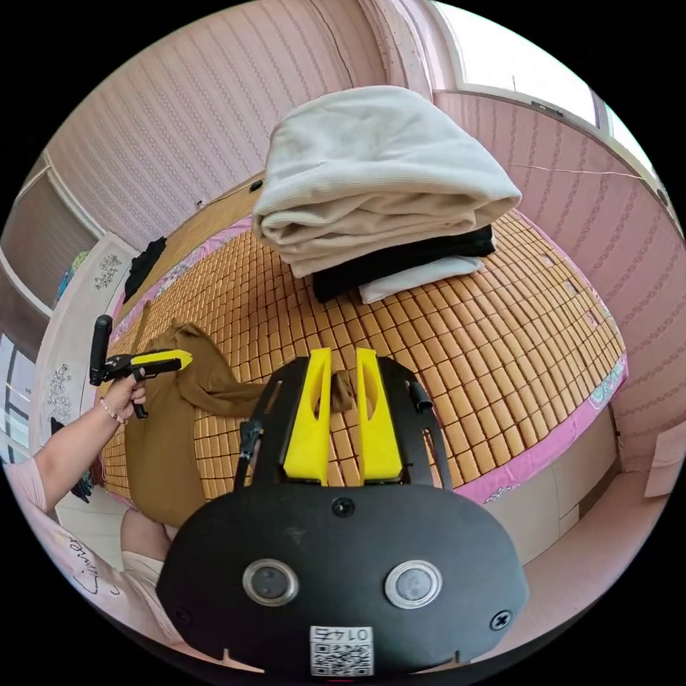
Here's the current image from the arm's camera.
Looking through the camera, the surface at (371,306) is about 31 centimeters away.
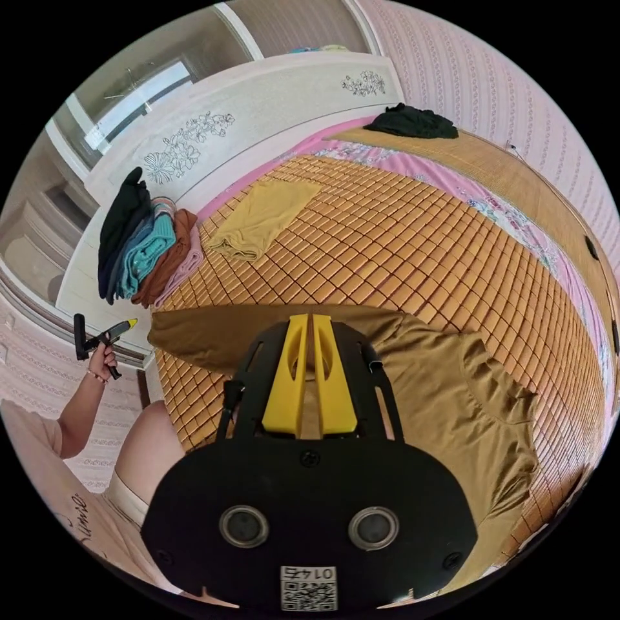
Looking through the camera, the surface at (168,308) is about 42 centimeters away.
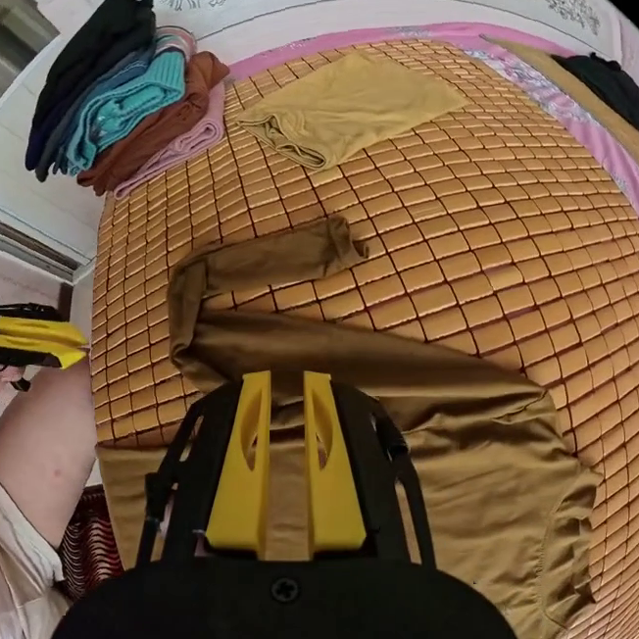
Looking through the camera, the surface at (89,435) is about 29 centimeters away.
